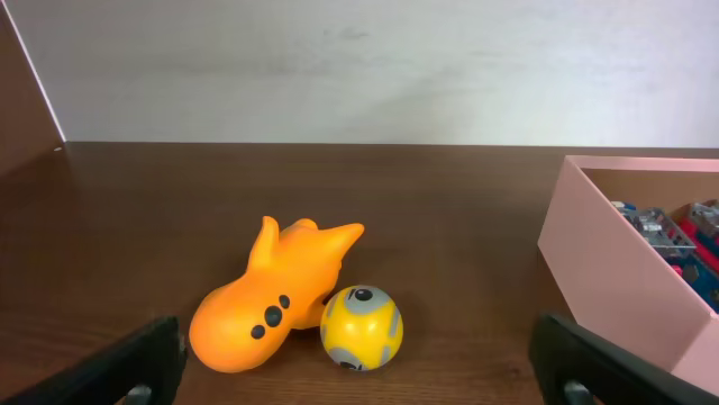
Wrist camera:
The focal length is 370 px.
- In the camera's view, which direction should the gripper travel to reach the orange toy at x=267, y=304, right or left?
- Left.
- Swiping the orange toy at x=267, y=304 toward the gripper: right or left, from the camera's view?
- Right.
